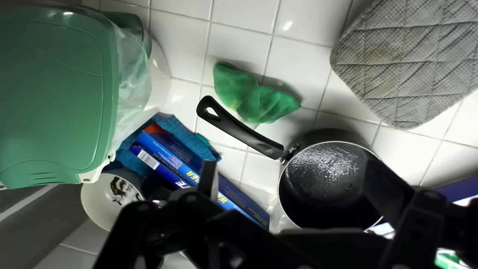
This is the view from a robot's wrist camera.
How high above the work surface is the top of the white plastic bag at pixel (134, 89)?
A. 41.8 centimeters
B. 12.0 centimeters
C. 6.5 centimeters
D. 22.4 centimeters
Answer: D
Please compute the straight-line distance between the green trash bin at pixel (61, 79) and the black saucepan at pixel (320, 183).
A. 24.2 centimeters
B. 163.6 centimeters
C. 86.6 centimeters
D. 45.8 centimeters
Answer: D
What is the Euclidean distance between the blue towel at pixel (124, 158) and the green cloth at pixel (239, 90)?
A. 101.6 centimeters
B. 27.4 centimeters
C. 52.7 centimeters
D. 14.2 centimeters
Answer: B
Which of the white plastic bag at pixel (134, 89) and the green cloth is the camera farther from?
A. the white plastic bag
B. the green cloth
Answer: B
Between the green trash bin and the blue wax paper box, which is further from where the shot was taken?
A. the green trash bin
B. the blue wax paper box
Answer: B
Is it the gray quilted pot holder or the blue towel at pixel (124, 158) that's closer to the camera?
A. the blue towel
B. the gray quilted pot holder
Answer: B
